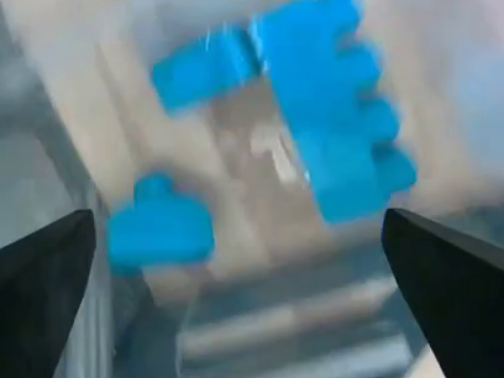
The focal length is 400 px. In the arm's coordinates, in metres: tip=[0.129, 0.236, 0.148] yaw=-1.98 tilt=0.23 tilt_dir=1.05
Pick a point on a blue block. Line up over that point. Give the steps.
Blue block: at (208, 67)
Spot straight below the gripper: (281, 123)
Error right in the picture ≈ -0.040 m
Error up in the picture ≈ 0.030 m
Picture right, in the arm's axes = (cos(yaw), sin(yaw)) = (cos(-1.98), sin(-1.98)) = (-0.398, -0.917)
Picture up, in the arm's axes = (-sin(yaw), cos(yaw)) = (0.917, -0.398)
Move = error right × picture right + error up × picture up = -0.040 × (-0.398, -0.917) + 0.030 × (0.917, -0.398) = (0.043, 0.025) m
Goal = tip + move = (0.129, 0.236) + (0.043, 0.025) = (0.172, 0.261) m
Length of the move = √(0.043² + 0.025²) = 0.050 m
Lined up to begin with (within 0.02 m)? 0.050 ≥ 0.02, so no
